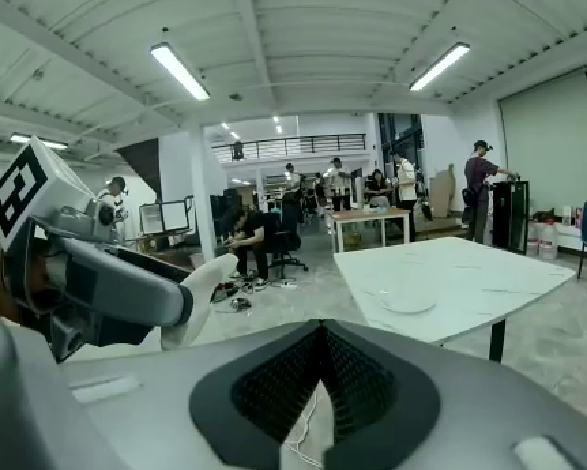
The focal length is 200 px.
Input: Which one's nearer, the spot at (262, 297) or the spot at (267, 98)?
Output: The spot at (262, 297)
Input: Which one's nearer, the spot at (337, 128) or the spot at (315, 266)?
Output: The spot at (315, 266)
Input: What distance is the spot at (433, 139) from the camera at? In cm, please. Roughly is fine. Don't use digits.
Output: Four hundred twenty-eight centimetres
